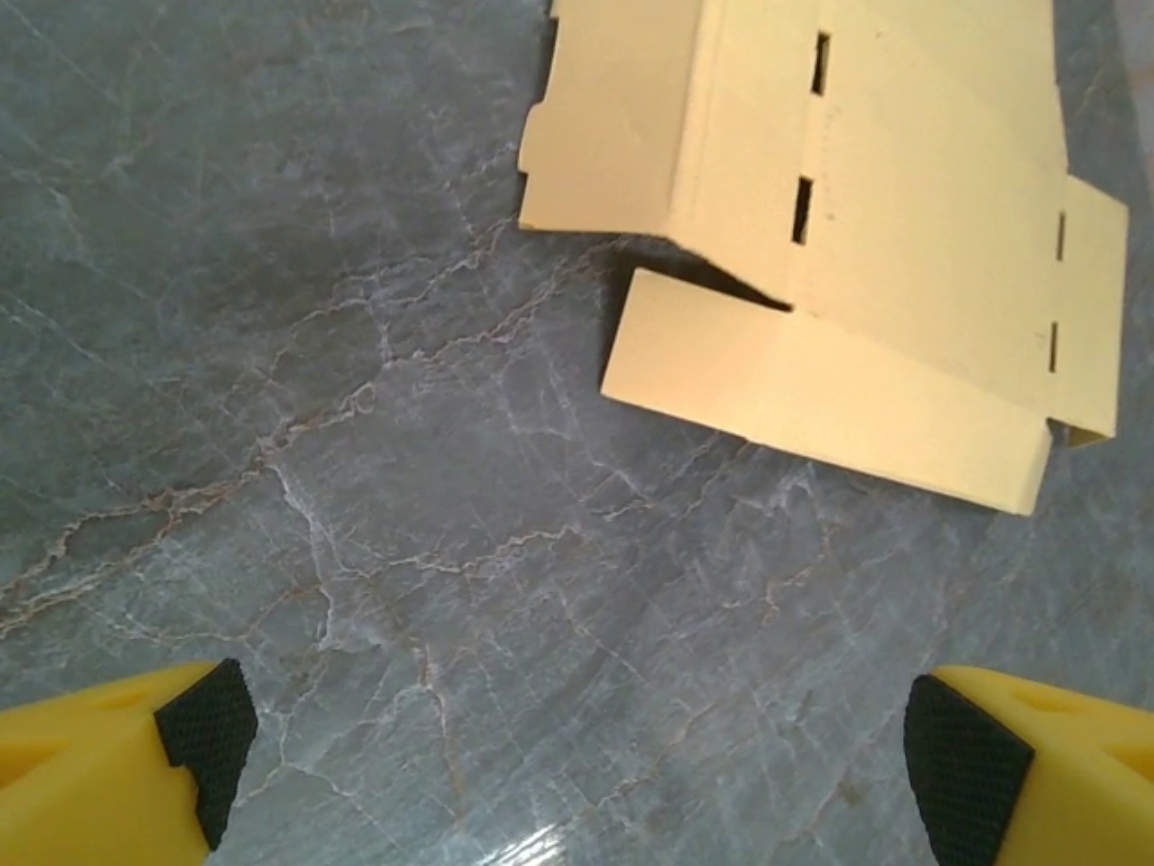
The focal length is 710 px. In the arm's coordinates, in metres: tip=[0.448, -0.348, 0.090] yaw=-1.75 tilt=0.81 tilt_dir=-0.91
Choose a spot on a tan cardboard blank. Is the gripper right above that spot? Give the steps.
Tan cardboard blank: pixel (947, 269)
Going straight down, the gripper lands at: (388, 631)
Error right in the image ~ 0.169 m
Error up in the image ~ 0.103 m
Image right, in the arm's axes = (cos(yaw), sin(yaw)) = (cos(-1.75), sin(-1.75)) = (-0.178, -0.984)
Image up, in the arm's axes = (-sin(yaw), cos(yaw)) = (0.984, -0.178)
Move = error right * image right + error up * image up = 0.169 * (-0.178, -0.984) + 0.103 * (0.984, -0.178) = (0.071, -0.185) m
Goal = tip + move = (0.448, -0.348) + (0.071, -0.185) = (0.519, -0.533) m
Length of the move = sqrt(0.071**2 + (-0.185)**2) = 0.198 m
Lined up (within 0.02 m)? 0.198 >= 0.02, so no
